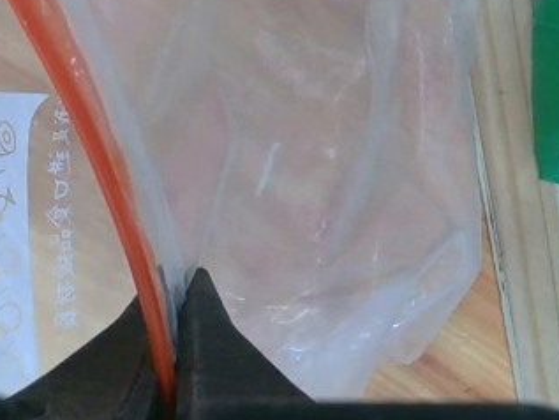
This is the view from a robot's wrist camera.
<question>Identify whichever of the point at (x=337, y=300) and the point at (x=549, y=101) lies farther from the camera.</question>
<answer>the point at (x=337, y=300)</answer>
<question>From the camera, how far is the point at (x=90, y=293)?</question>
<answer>29.3cm</answer>
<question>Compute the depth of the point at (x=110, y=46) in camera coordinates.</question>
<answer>27.4cm</answer>
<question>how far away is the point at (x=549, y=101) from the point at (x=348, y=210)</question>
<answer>10.4cm</answer>
